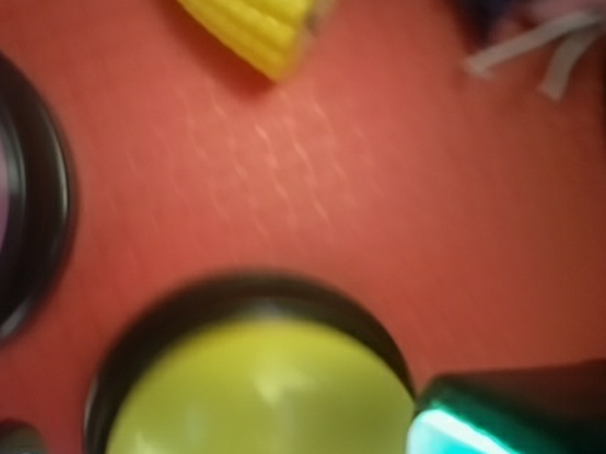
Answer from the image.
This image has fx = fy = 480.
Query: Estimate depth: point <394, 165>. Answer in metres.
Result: 0.134 metres
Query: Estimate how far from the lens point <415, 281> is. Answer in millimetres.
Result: 135 millimetres
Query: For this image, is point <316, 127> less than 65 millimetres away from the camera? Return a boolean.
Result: False
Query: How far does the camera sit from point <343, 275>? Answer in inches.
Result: 5.1 inches
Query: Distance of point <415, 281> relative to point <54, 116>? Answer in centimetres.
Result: 10.3 centimetres
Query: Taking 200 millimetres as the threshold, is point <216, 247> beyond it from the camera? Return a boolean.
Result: False
